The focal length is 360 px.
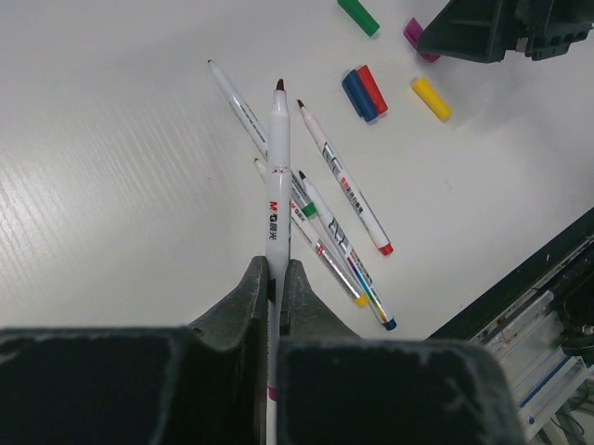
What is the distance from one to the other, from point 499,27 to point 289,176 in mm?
210

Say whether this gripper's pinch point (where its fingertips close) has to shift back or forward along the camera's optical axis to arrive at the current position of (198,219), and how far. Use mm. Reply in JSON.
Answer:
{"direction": "forward", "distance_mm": 88}

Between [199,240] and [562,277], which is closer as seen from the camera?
[199,240]

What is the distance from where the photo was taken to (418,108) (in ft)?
1.033

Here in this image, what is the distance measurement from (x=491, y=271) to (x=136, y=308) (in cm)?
28.7

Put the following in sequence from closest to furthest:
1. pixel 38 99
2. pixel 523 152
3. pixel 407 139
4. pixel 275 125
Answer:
pixel 275 125
pixel 38 99
pixel 407 139
pixel 523 152

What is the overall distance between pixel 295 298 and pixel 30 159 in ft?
0.648

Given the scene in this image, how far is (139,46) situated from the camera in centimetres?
24.0

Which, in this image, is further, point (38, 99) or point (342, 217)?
point (342, 217)

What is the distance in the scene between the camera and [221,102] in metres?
0.254

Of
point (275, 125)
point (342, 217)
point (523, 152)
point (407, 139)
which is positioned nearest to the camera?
point (275, 125)

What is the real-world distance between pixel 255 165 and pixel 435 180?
158mm

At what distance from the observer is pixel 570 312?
1.090 ft

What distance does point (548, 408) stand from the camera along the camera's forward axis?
0.315 metres

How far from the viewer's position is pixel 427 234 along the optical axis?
300 millimetres

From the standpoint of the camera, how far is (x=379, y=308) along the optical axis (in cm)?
26.9

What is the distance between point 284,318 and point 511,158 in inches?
13.62

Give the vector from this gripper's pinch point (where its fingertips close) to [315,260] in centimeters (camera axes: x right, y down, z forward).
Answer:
(1.2, 0.7, 11.2)

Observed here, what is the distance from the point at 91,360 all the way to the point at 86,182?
0.218m

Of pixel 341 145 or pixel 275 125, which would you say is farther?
pixel 341 145

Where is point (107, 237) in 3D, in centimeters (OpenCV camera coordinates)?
(-11.4, 0.8, 21.7)

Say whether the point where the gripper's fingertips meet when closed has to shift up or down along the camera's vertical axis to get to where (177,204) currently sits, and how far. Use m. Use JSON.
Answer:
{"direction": "up", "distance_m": 0.032}

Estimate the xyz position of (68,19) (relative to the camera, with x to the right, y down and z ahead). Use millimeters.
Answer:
(-144, -129, 227)

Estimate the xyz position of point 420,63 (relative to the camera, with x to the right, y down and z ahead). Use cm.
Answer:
(11.2, -14.5, 32.3)

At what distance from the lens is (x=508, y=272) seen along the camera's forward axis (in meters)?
0.326

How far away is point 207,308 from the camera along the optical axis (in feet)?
0.760

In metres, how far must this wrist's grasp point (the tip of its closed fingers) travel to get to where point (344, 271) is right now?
0.123
